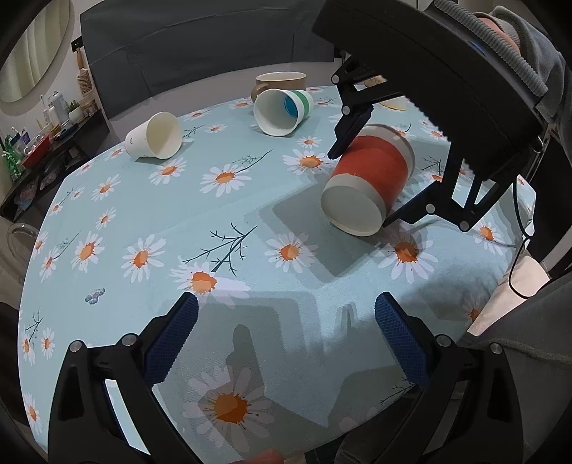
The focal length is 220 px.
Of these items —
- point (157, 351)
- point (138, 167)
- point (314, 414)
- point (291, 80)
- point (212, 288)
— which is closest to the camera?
point (157, 351)

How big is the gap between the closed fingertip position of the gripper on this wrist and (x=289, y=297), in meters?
0.03

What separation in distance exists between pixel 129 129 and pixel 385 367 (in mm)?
1154

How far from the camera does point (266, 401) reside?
0.11m

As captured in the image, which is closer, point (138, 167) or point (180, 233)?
point (180, 233)

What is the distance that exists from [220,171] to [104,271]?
18.1 cm

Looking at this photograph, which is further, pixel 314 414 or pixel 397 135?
pixel 397 135

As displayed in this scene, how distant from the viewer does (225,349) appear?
130 mm

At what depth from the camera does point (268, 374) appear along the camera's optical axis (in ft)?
0.39

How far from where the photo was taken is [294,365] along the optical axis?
12.2 cm

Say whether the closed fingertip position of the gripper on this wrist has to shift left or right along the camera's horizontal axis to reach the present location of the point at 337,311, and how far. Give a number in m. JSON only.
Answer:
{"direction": "right", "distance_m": 0.037}

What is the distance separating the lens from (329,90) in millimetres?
491

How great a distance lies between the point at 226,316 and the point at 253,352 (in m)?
0.03

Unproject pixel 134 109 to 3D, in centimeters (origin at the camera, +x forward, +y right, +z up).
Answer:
(69.0, -66.8, 54.9)

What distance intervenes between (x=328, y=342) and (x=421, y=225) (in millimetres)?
146

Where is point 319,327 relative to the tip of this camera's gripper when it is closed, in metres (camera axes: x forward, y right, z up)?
(0.008, 0.023, -0.030)

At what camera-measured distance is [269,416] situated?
0.10m

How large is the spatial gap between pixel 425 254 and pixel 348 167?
105mm

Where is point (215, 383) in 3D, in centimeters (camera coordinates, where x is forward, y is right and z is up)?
(11.4, -4.6, -9.9)

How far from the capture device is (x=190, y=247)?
18.6cm

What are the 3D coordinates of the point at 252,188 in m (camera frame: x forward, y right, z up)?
(0.232, -0.035, 0.048)

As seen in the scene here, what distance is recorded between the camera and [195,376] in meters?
0.12

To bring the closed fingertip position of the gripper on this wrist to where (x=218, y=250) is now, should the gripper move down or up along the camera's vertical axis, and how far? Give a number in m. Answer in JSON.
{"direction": "up", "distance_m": 0.020}

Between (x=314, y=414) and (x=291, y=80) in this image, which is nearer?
(x=314, y=414)

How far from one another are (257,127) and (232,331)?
31.2 cm

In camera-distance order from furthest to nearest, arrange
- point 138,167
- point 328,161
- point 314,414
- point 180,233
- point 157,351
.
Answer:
point 138,167 > point 328,161 > point 180,233 > point 314,414 > point 157,351

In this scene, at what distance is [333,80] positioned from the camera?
5.42 inches
